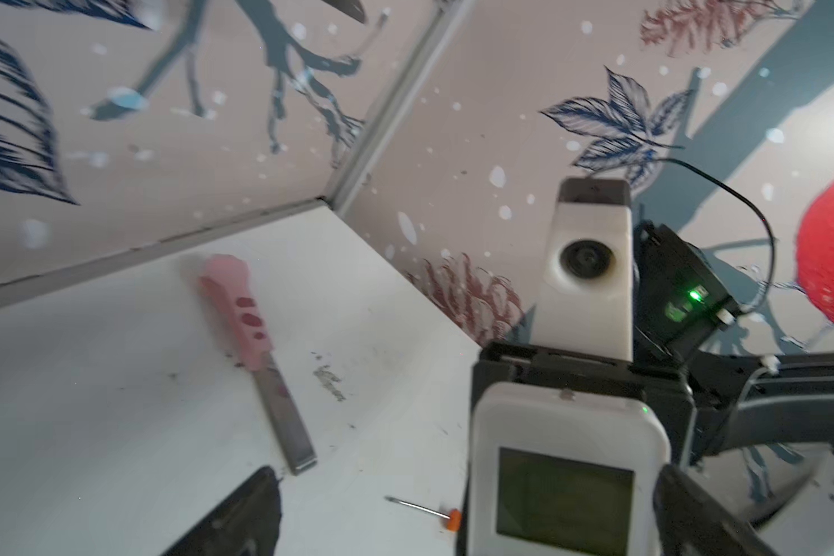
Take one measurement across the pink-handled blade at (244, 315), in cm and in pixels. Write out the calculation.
True span: about 12.5 cm
Edge pixels: (214, 255), (265, 356)
Span in the image = sqrt((265 - 214)^2 + (356 - 255)^2) = 113 px
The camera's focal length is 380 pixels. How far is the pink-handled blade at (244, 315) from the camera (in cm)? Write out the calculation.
Depth = focal length * true span / span in the image = 380 * 12.5 / 113 = 42.0 cm
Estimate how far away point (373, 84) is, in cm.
63.0
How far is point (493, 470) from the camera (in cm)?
10.9
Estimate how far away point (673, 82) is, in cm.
56.8
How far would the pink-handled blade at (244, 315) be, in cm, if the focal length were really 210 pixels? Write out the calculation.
Depth = focal length * true span / span in the image = 210 * 12.5 / 113 = 23.2 cm
